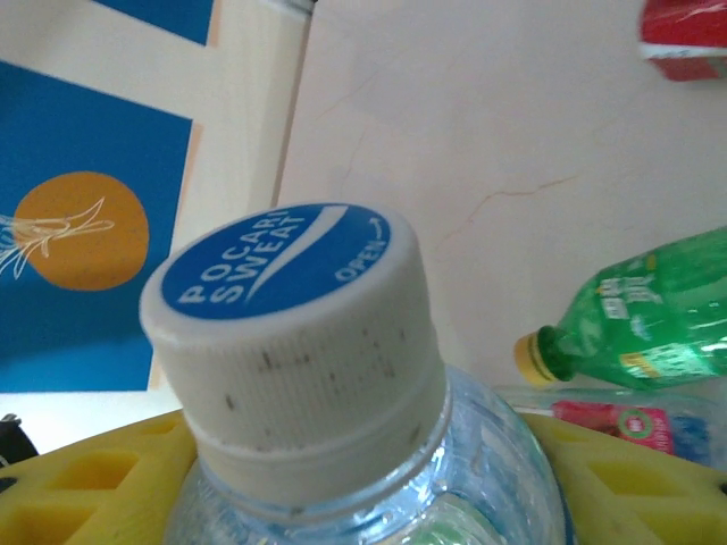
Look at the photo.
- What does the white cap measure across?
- 1.4 inches
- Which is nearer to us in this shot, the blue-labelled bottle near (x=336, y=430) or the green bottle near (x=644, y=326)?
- Should be the blue-labelled bottle.
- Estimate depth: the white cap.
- I'd estimate 2.1 inches.
